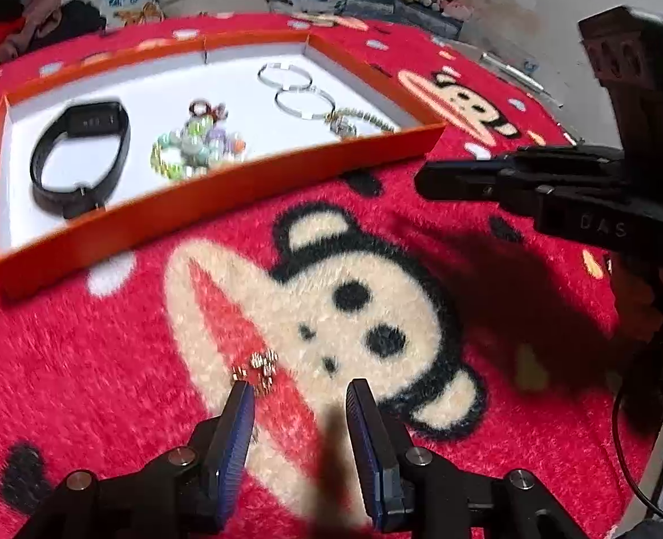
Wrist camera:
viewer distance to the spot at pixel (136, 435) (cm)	12
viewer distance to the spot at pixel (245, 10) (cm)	151
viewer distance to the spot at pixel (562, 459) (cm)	16
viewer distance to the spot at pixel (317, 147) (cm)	20
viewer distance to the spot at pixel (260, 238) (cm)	19
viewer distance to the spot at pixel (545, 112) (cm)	54
